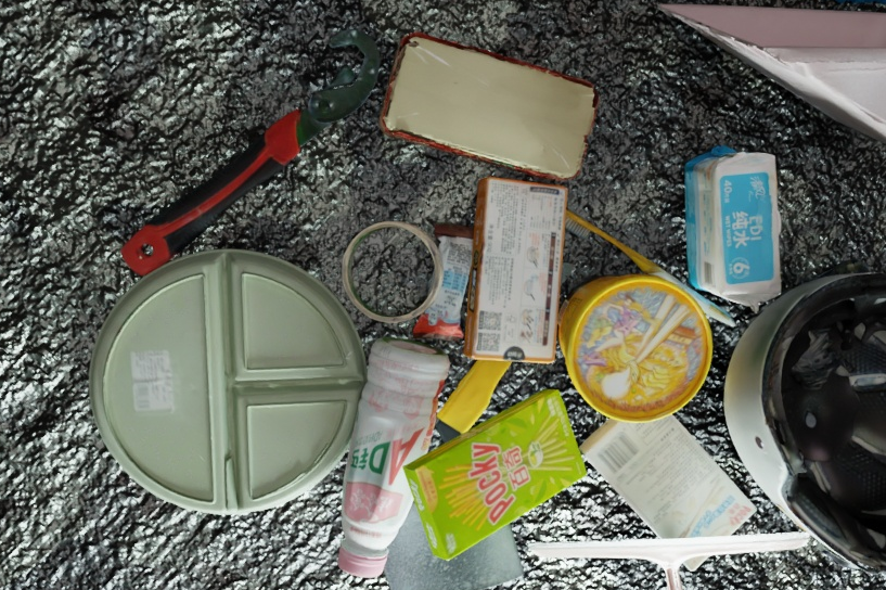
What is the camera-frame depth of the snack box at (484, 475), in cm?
84.9
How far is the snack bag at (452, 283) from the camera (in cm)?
85.4
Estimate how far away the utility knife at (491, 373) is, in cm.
87.5
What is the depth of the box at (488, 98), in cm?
81.6
